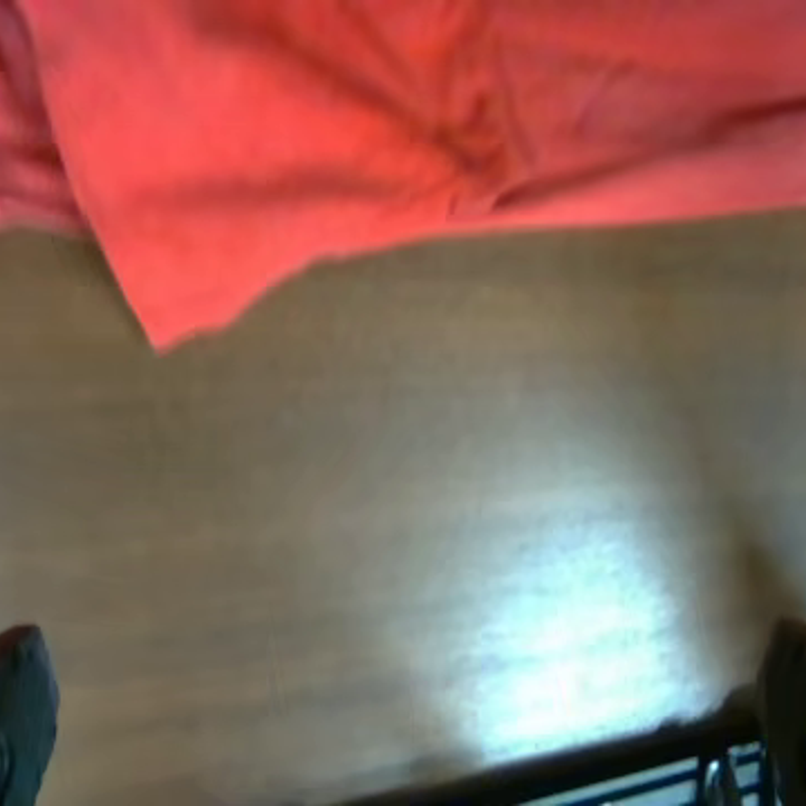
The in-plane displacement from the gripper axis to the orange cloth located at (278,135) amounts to 0.051 m left and 0.042 m up.
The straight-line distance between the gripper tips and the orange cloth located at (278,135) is 0.236 m.
